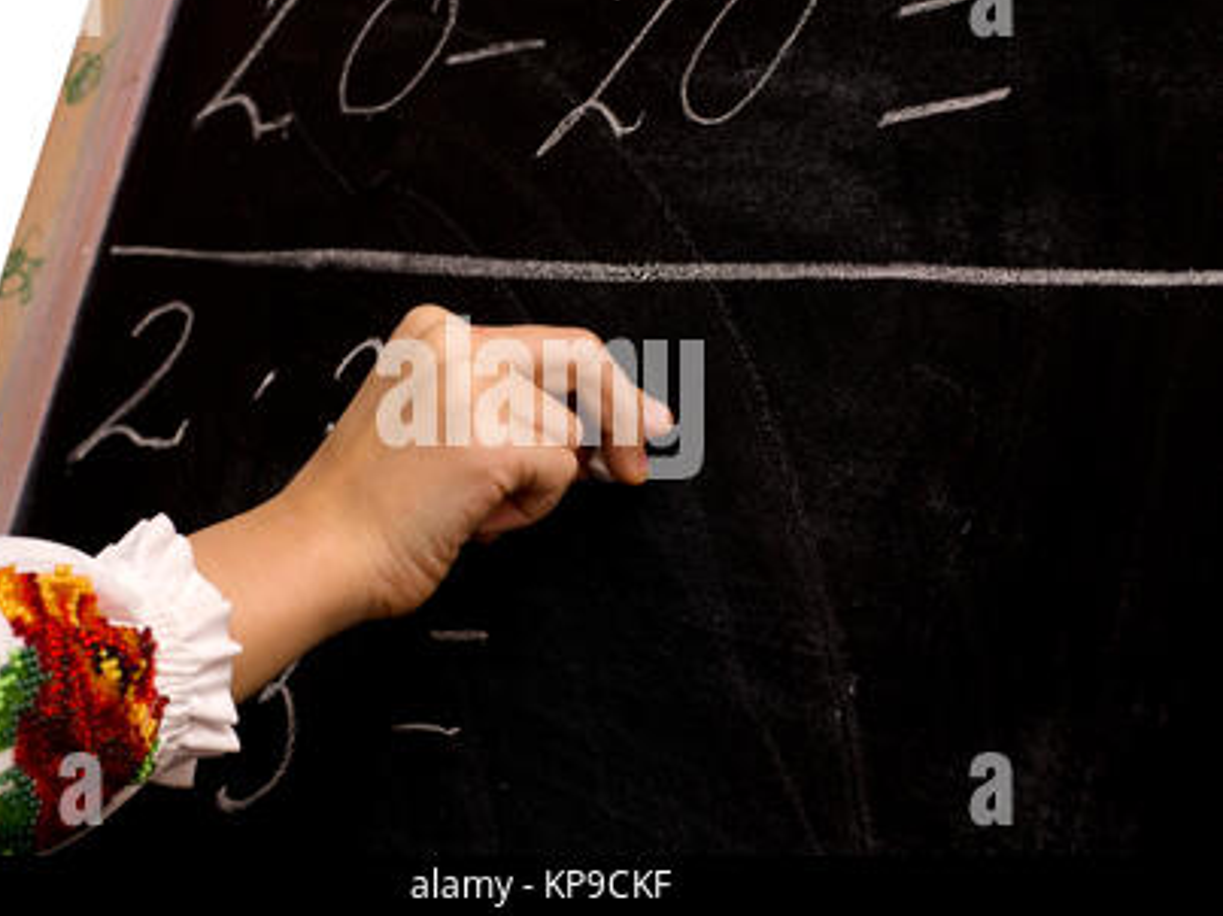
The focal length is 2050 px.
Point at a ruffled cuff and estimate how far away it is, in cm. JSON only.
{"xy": [180, 644], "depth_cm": 60.7}
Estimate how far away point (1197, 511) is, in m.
0.623
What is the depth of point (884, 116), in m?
0.676
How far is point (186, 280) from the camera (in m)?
0.797
